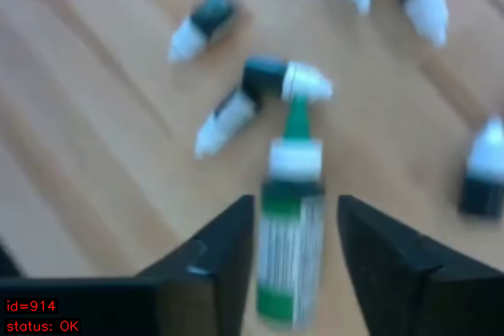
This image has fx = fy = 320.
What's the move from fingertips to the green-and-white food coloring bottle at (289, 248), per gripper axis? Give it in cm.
In the end effector's own frame, reaching the green-and-white food coloring bottle at (289, 248) takes a move of 0.3 cm left, 4.2 cm down and 3.8 cm forward.
